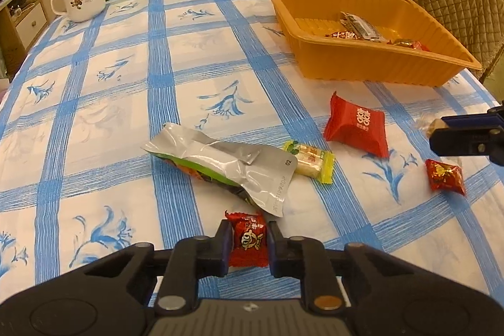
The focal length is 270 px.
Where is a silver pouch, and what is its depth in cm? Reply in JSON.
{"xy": [221, 164], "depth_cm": 18.5}
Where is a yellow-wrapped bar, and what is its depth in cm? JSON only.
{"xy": [311, 161], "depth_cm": 20.2}
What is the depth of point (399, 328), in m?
0.045
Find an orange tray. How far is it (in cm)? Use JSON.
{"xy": [346, 53], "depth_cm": 23.7}
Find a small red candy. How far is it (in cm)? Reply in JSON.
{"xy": [249, 239], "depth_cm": 14.4}
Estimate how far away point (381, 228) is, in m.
0.182
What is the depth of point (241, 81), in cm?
27.2
